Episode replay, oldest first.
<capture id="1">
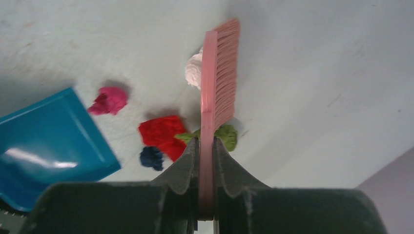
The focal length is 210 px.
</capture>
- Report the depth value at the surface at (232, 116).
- roughly 28.7 centimetres
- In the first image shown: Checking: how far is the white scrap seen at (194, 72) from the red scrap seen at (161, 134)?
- roughly 8.7 centimetres
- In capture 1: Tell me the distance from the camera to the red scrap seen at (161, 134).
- roughly 26.1 centimetres
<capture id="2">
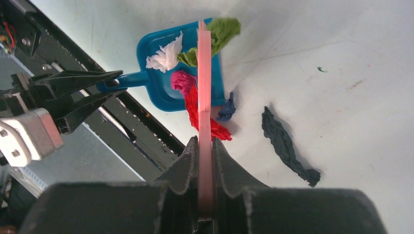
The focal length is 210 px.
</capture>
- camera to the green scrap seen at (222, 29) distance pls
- roughly 26.7 centimetres
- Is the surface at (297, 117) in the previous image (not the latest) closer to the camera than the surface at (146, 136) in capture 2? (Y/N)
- Y
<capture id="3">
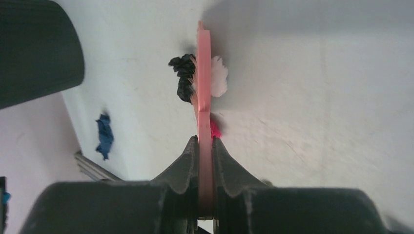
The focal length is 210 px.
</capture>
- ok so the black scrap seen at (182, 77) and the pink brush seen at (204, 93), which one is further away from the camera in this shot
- the black scrap
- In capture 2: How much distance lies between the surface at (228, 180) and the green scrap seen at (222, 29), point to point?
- roughly 23.3 centimetres
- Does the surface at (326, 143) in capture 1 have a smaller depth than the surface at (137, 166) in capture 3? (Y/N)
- Y
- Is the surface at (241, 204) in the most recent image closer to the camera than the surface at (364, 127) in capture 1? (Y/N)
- Y
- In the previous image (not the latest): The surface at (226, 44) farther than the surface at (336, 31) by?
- roughly 4.8 centimetres
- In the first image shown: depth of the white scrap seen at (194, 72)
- roughly 23.2 centimetres
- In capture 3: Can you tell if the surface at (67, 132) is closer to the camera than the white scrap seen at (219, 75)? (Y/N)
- N
